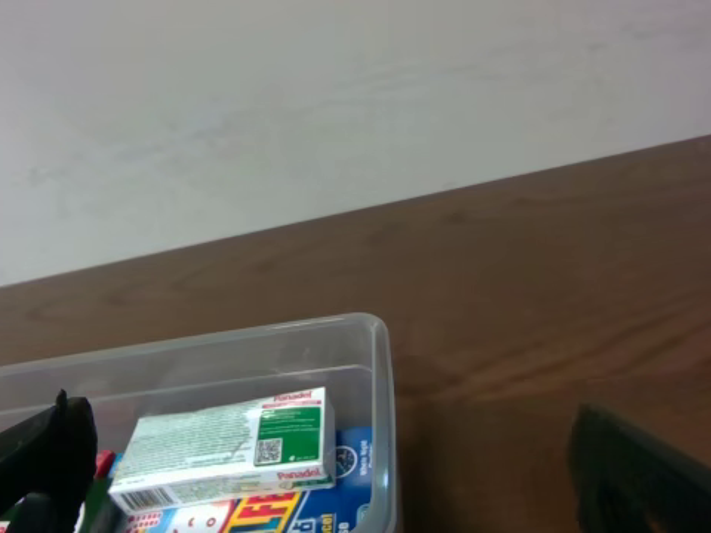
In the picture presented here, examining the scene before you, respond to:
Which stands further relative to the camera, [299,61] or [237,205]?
[237,205]

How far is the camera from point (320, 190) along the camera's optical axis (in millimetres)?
602

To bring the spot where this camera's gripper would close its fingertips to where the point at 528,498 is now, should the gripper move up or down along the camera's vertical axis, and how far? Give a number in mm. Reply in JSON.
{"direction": "down", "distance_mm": 86}

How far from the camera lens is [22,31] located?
51.4 cm

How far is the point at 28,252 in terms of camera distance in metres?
0.659

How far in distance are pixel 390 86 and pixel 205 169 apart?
9.69 inches

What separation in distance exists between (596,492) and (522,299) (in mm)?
321

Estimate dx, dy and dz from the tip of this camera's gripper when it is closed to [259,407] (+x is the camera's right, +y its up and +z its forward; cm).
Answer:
(-4.8, -4.5, 17.2)

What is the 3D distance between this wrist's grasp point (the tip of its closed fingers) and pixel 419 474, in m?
0.208

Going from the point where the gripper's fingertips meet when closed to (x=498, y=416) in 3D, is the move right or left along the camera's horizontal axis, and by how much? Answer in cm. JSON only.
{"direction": "right", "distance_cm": 9.4}

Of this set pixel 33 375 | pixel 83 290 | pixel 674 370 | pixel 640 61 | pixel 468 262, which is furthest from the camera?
pixel 83 290

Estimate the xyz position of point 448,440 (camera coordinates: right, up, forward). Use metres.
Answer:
(0.056, -0.106, 0.296)

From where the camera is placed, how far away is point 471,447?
0.287 m

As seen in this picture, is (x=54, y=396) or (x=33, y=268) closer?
(x=54, y=396)

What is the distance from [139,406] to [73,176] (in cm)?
43.7

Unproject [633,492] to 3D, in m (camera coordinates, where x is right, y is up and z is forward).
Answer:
(0.045, -0.036, 0.079)

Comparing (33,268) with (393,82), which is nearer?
(393,82)

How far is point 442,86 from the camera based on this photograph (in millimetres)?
538

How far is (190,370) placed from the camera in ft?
0.901

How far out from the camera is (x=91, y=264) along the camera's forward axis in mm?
666

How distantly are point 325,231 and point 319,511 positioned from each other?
0.391 metres

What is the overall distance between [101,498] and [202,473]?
5.8cm

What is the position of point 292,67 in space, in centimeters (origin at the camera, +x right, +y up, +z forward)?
(-7.0, 22.2, 53.0)

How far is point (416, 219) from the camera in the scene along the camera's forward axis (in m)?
0.558

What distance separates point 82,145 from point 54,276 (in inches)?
8.23

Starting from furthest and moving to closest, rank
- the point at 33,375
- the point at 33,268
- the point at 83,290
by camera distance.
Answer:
the point at 33,268 > the point at 83,290 > the point at 33,375

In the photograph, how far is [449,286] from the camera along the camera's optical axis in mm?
434
